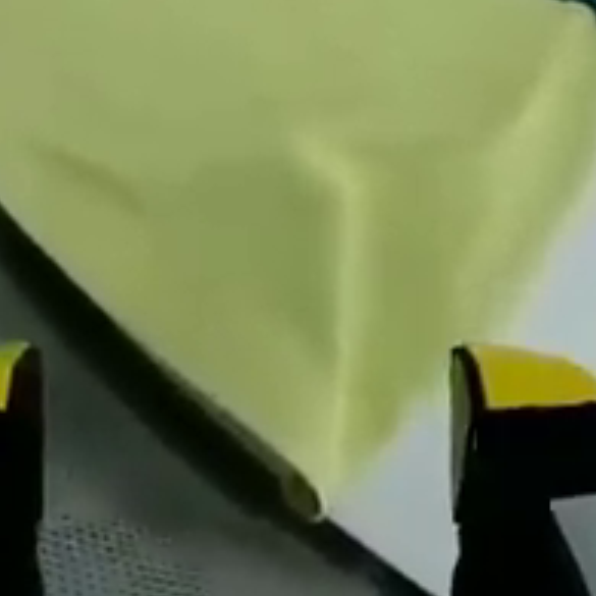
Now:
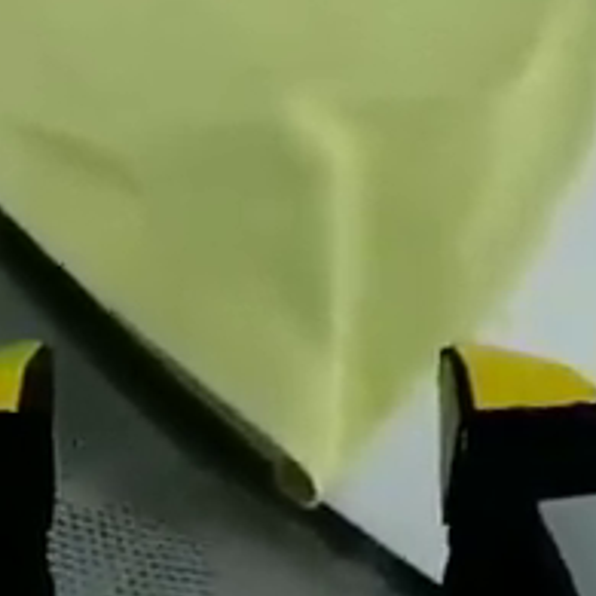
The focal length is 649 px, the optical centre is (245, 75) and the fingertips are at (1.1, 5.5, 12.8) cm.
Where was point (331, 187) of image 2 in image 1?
[338, 217]
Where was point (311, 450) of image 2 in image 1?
[316, 467]
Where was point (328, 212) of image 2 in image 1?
[335, 241]
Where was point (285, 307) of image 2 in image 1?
[293, 329]
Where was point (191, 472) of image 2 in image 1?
[198, 487]
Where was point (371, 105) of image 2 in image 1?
[376, 142]
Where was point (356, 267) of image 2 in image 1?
[360, 294]
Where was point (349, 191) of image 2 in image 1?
[356, 221]
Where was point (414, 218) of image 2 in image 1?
[415, 250]
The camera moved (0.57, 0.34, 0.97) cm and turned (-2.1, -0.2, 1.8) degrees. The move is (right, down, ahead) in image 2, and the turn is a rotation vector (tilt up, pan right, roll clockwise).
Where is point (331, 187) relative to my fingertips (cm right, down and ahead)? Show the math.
Match in image 1: (338, 217)
Lens distortion: small
Without the rotation = (338, 217) rotated by (2.1, 0.2, -1.8) degrees = (344, 189)
Shift in x = 344 - 331 = 13 px
Pixels from centre = 344 - 245 = 99 px
Depth = (focal length * move right - pixels from centre * move ahead) / shift = (649 * 0.57 - 99 * 0.97) / 13 = (369.93 - 96.03) / 13 = 273.9 / 13 = 21.1 cm
Right of the camera = (x - centre x) * depth / focal length = (331 - 245) * 21.1 / 649 = 2.8 cm
Down from the camera = (y - centre y) * depth / focal length = (187 - 75) * 21.1 / 649 = 3.6 cm
From the fingertips = (right, down, depth) - fingertips = (2.8, 3.6, 21.1) - (1.1, 5.5, 12.8) = (1.7, -1.9, 8.3) cm
Between the fingers? no
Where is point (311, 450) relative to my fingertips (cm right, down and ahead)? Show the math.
Match in image 1: (316, 467)
Lens distortion: too large to triangulate
Depth ≈ 15.4 cm
Right of the camera ≈ 1.8 cm
Down from the camera ≈ 10.2 cm
From the fingertips = (right, down, depth) - fingertips = (1.8, 10.2, 15.4) - (1.1, 5.5, 12.8) = (0.7, 4.7, 2.6) cm
Between the fingers? no
